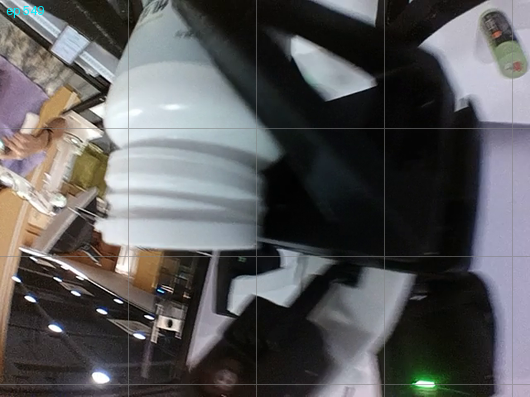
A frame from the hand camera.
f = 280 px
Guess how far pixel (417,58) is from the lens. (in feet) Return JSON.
{"result_ft": 0.2}
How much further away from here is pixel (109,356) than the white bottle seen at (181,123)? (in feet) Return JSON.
{"result_ft": 9.4}
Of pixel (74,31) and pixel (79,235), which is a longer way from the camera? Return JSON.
{"result": "pixel (79,235)"}
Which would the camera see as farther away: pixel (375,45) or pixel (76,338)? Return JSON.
{"result": "pixel (76,338)"}
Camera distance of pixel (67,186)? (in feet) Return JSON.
{"result_ft": 8.9}
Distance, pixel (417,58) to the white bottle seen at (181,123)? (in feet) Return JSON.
{"result_ft": 0.2}
